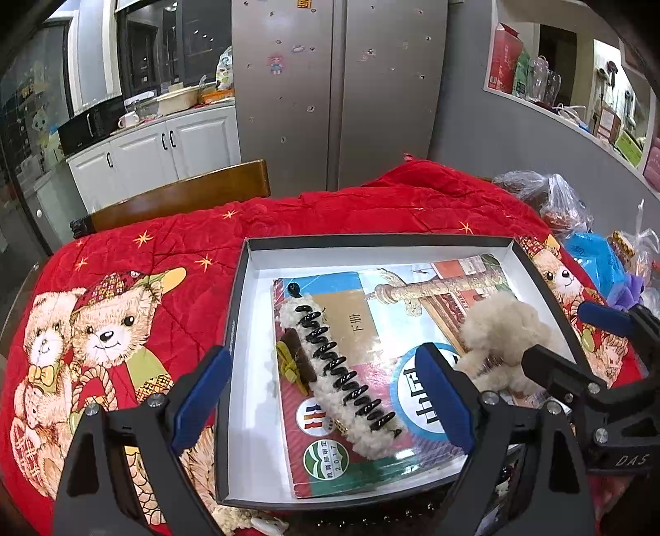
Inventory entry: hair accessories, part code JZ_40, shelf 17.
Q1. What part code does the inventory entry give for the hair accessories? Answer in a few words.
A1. Part code JZ_40

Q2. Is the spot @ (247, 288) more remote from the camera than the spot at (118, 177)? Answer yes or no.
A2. no

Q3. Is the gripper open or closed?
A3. The gripper is open.

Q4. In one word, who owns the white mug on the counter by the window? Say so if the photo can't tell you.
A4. Unknown

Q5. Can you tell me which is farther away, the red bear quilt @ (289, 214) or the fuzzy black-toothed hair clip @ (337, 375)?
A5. The red bear quilt lies farther out.

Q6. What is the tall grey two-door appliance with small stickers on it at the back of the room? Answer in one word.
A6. Refrigerator

